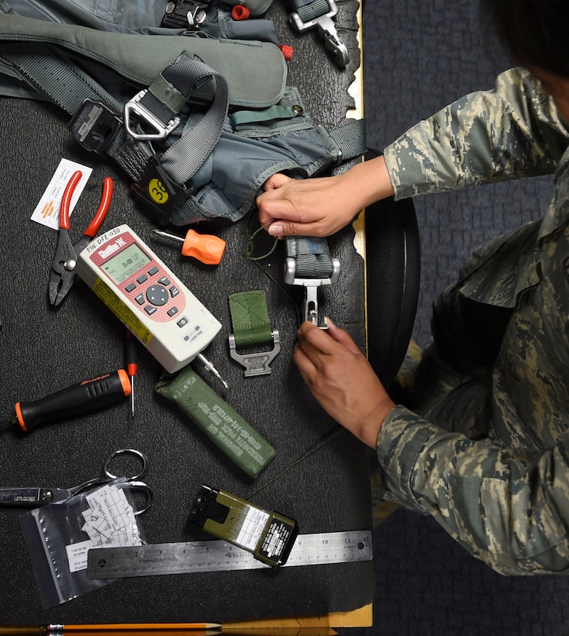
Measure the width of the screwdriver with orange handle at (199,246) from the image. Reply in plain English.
The true width of the screwdriver with orange handle at (199,246) is 27 mm.
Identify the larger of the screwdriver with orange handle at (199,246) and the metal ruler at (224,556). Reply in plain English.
Measured along its longest side, the larger of the screwdriver with orange handle at (199,246) and the metal ruler at (224,556) is the metal ruler.
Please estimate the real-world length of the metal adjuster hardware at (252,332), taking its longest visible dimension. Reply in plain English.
Taking its longest dimension, the metal adjuster hardware at (252,332) measures about 91 mm.
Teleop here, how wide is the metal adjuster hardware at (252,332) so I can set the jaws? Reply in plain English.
The metal adjuster hardware at (252,332) is approximately 51 mm in width.
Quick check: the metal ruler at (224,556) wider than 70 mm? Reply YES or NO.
NO
